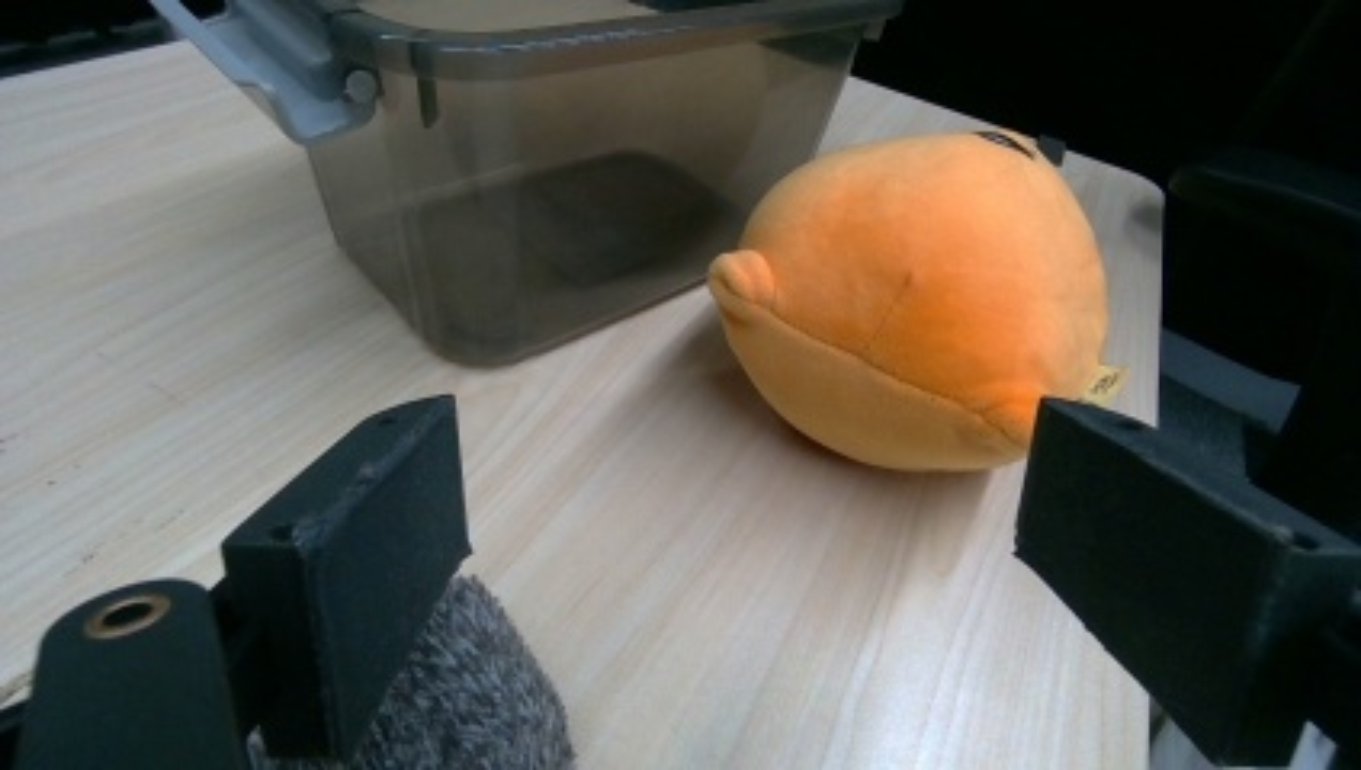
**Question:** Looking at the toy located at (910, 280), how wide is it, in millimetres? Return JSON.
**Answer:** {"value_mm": 128}

